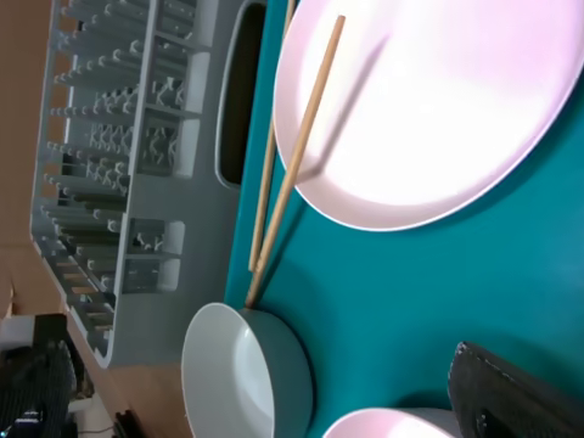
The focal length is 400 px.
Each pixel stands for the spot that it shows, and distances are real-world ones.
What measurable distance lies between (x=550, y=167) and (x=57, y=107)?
0.714 meters

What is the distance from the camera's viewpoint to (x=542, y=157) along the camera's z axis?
0.180 meters

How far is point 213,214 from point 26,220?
61.2 cm

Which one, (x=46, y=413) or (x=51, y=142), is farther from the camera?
(x=51, y=142)

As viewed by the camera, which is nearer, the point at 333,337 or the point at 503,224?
the point at 503,224

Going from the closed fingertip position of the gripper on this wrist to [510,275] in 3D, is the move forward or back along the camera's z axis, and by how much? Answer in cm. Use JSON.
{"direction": "forward", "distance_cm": 9.2}

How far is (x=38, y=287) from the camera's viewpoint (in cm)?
77.1

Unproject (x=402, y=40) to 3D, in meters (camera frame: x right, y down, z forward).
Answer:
(0.062, -0.102, 0.230)

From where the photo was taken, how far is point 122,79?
19.32 inches

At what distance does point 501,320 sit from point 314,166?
143 mm

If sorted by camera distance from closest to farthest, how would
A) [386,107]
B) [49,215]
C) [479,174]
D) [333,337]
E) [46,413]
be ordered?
[46,413] → [479,174] → [386,107] → [333,337] → [49,215]

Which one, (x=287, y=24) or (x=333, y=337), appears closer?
(x=333, y=337)

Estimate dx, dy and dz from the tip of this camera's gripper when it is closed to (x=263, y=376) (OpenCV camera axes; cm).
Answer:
(-1.5, 9.0, 21.6)

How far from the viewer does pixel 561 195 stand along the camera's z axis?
17.4 cm

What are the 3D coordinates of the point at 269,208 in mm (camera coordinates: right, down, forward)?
(-19, -8, 319)

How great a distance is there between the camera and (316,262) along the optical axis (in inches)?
10.85

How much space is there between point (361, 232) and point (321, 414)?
12.4 centimetres

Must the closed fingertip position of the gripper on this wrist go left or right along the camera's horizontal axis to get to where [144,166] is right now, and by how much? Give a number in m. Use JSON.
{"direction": "left", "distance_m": 0.107}

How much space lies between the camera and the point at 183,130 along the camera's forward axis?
1.023ft

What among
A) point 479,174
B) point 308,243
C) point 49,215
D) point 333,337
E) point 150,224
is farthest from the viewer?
point 49,215

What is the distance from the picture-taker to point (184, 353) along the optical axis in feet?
1.034

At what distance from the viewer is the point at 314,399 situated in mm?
268

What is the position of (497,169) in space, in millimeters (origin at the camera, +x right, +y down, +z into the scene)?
(91, -22, 183)

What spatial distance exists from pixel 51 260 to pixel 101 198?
0.112m

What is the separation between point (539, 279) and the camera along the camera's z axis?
17.8 cm

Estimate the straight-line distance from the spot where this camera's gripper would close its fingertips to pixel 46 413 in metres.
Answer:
0.047

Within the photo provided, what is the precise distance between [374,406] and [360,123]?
0.557ft
